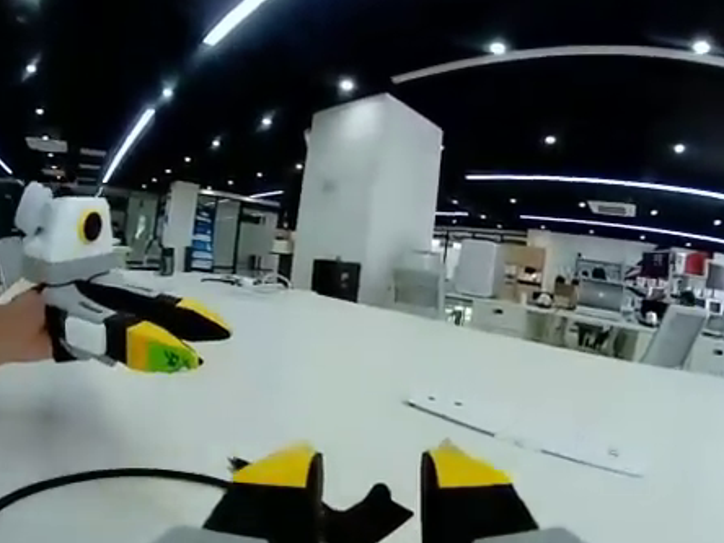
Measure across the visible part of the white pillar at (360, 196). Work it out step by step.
Real size ≈ 129.6 cm
Edges: (301, 188), (434, 207)
Apparent size = √((434 − 301)² + (207 − 188)²) = 134 px
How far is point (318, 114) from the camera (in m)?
3.212
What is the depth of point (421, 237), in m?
3.157
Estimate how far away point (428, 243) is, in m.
3.242
